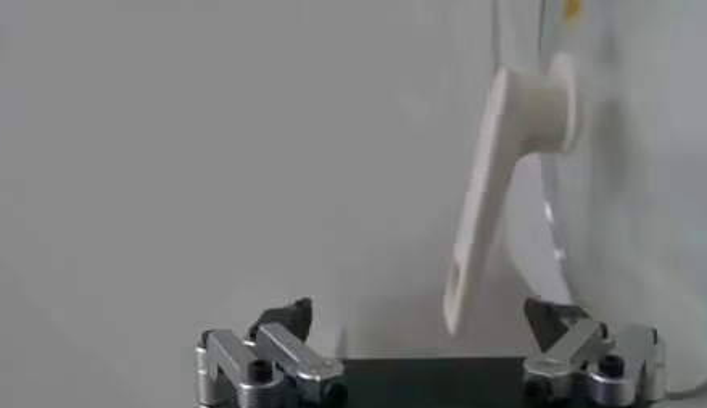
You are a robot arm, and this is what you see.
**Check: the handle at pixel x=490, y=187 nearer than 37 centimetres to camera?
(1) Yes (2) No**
1

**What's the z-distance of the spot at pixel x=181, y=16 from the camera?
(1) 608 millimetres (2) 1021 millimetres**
1

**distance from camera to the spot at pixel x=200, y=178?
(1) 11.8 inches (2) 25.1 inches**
2

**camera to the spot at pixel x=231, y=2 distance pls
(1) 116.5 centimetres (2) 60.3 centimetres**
2

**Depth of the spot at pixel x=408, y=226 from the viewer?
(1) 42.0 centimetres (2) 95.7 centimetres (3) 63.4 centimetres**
3

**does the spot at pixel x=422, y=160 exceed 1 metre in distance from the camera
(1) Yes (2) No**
2

